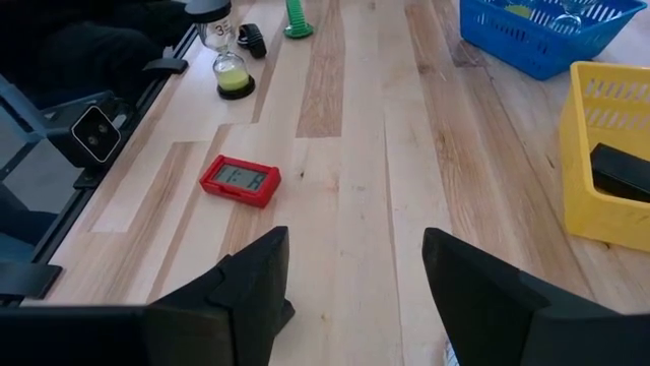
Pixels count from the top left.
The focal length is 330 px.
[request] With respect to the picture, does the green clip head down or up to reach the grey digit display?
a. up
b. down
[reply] b.
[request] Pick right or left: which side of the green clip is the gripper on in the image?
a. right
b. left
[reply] a.
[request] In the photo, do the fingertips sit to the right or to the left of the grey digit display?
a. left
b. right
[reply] b.
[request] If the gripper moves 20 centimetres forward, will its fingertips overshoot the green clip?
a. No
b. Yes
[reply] a.
